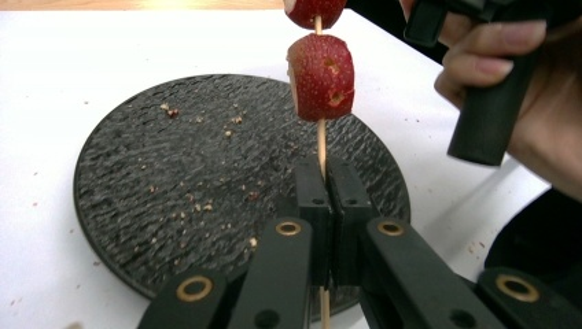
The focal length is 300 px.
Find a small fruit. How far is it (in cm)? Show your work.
Position in the image: (320, 71)
Edges: (316, 34), (327, 118)
Apparent size = √((327 − 316)² + (118 − 34)²) = 85 px
Real size ≈ 2.7 cm
Distance from the camera = focal length × real size / apparent size = 300 × 2.7 / 85 = 9.5 cm
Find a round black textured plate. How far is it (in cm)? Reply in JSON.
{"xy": [184, 173], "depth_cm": 19.1}
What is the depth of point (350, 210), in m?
0.08
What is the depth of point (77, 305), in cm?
13.7
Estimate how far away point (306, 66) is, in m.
0.09
